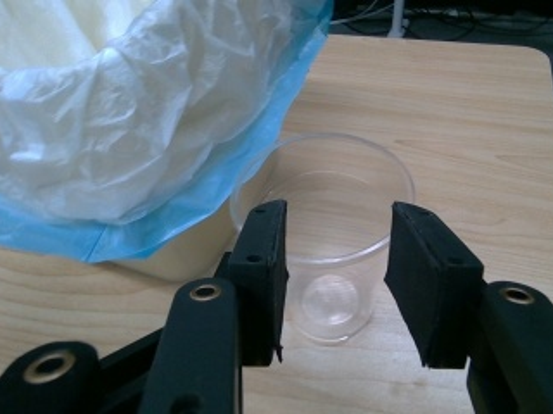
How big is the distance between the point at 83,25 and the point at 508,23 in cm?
191.3

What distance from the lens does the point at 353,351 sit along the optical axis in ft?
0.64

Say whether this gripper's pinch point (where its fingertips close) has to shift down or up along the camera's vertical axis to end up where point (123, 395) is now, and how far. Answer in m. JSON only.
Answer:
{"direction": "down", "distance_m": 0.024}

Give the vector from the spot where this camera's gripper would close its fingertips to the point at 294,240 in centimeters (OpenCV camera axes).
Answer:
(-0.6, 1.6, 13.6)

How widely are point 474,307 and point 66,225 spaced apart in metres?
0.15

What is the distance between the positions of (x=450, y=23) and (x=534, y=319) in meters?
1.98

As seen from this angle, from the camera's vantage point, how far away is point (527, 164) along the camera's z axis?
0.26 metres

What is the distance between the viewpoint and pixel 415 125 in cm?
30.3

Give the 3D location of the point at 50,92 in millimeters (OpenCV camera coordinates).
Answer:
(-71, -37, 125)

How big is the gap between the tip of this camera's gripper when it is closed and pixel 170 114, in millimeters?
78

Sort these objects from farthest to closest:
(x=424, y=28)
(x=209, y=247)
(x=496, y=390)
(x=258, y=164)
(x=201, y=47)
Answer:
1. (x=424, y=28)
2. (x=209, y=247)
3. (x=258, y=164)
4. (x=201, y=47)
5. (x=496, y=390)

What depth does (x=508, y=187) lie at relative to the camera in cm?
24.7

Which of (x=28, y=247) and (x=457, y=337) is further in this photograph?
(x=28, y=247)

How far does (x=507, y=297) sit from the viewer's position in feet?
0.21

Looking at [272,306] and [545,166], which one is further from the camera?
[545,166]

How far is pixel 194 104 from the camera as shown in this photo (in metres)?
0.16

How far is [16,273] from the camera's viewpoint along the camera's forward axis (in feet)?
0.87

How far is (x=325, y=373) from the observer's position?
19.0cm

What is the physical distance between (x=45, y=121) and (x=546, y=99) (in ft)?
1.17

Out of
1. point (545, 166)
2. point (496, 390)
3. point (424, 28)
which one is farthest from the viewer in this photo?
point (424, 28)

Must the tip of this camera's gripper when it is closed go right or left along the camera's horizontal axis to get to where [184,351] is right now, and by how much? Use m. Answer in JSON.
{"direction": "left", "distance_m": 0.032}

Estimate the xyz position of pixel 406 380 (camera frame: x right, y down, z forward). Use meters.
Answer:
(0.065, 0.086, 0.181)

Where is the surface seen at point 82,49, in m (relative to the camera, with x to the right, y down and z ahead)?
(-0.131, -0.107, 0.265)

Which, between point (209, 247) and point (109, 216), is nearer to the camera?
point (109, 216)

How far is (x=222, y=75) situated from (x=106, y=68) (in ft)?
0.17

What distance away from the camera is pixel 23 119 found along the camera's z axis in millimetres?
127

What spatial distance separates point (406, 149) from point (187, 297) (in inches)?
10.02
